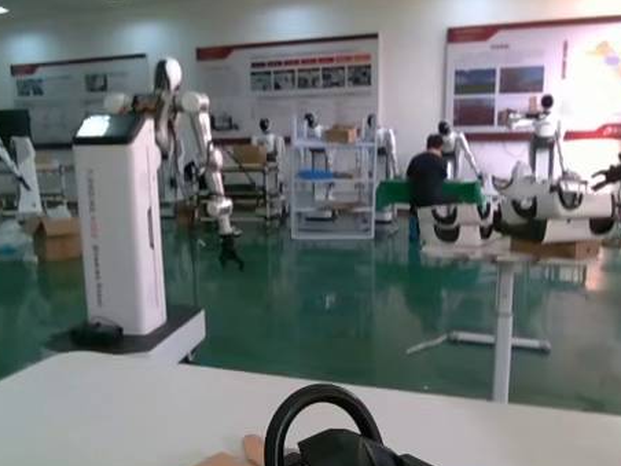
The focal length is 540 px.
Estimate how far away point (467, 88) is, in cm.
653.0
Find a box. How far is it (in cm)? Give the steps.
Location: (55, 239)
Edges: (51, 219), (51, 260)
Span in pixels = 260 − 219 = 41 px
Actual span ≈ 40.2 cm
Depth = focal length × actual span / span in pixels = 540 × 40.2 / 41 = 529.5 cm
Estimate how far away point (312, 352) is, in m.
2.902
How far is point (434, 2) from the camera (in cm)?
645.7
